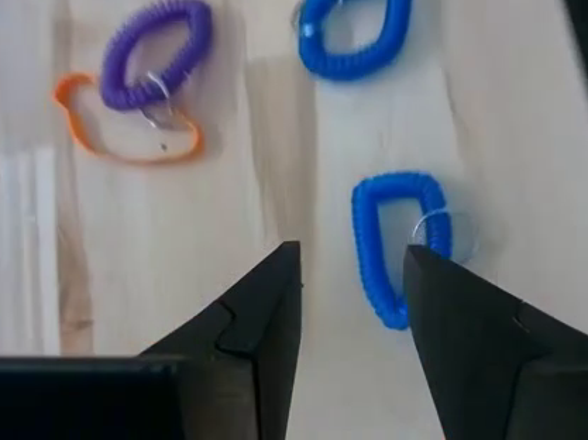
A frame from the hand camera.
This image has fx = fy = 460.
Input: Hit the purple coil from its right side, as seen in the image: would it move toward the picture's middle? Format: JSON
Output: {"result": "no"}
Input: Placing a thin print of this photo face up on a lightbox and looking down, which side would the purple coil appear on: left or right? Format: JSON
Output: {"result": "left"}
